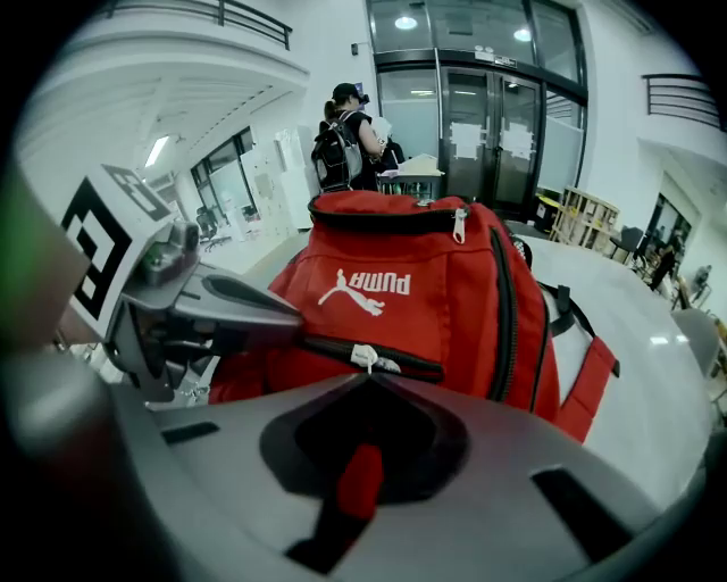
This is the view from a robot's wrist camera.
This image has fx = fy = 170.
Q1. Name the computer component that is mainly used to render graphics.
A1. The graphics processing unit (GPU)

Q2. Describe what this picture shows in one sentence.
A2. A gripper is in front of a red Puma backpack on a white table, with a person in a black cap standing near glass doors in a bright indoor space.

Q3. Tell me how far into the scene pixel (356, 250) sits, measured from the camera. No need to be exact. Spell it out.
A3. one hundred ninety-two millimetres

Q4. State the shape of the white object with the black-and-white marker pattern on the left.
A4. It is shaped like a cube.

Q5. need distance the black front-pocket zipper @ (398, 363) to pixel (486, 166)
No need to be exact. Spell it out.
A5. three thousand two hundred seventy-one millimetres

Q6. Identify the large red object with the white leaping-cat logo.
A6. It is a backpack.

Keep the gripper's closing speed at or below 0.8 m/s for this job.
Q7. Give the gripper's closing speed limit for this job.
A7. 0.8 m/s

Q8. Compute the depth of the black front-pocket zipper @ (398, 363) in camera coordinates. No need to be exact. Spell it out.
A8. one hundred twenty-five millimetres

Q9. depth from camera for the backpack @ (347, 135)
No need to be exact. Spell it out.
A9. seven hundred eighty-five millimetres

